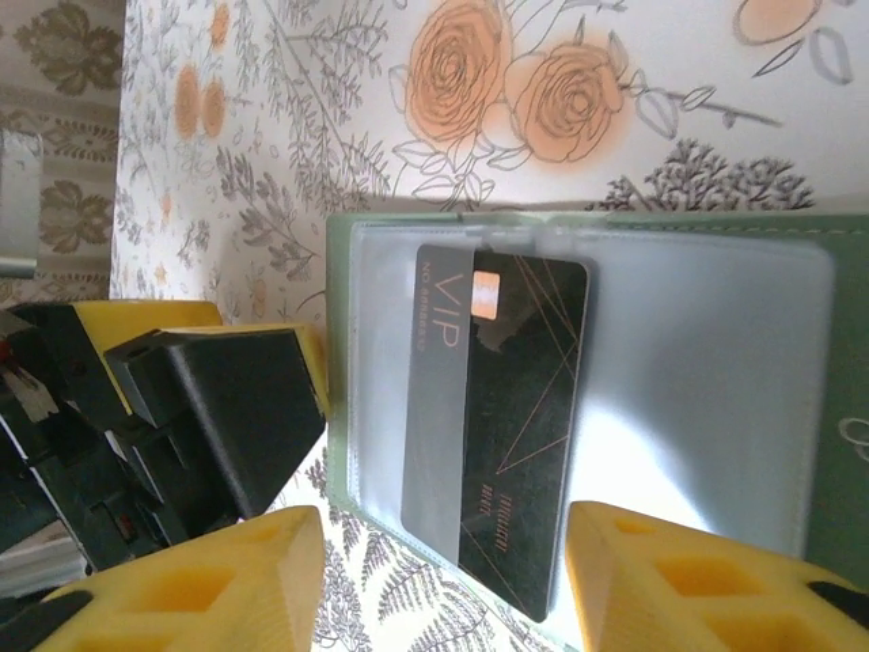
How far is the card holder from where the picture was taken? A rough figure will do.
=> 10 cm
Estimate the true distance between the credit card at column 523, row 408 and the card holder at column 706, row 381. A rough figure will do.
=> 4 cm
